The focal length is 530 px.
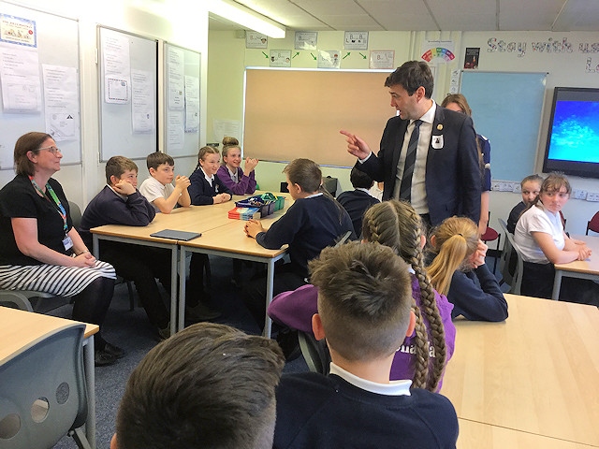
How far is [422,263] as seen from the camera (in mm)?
1505

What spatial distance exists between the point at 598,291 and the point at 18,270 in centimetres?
344

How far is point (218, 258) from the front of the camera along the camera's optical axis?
536 cm

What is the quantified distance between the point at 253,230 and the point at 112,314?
4.11 ft

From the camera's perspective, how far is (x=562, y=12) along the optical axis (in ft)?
15.1

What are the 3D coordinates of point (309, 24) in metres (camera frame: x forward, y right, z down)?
(5.93, 0.11, -2.25)

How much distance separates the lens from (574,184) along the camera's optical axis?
18.7 ft

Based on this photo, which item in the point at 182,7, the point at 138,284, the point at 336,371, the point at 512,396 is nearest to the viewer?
the point at 336,371

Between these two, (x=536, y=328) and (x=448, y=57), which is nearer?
(x=536, y=328)

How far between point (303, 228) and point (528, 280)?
5.12 feet

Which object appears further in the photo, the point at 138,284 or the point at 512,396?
the point at 138,284

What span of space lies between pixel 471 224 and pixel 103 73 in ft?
9.98

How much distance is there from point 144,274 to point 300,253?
100 cm

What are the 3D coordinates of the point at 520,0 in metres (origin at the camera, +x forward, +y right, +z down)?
(4.34, 1.82, -1.85)

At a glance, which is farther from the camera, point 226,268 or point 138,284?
point 226,268

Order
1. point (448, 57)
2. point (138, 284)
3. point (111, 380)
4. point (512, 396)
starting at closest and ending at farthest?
point (512, 396), point (111, 380), point (138, 284), point (448, 57)

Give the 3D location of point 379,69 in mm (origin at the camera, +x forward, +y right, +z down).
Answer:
(6188, 940, -1820)

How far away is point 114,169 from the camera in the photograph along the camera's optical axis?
3389 mm

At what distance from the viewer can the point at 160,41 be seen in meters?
4.59

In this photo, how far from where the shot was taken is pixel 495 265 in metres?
5.58

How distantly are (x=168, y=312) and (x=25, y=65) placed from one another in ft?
5.82

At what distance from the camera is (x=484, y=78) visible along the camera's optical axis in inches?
229

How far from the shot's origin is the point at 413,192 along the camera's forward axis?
2.71m
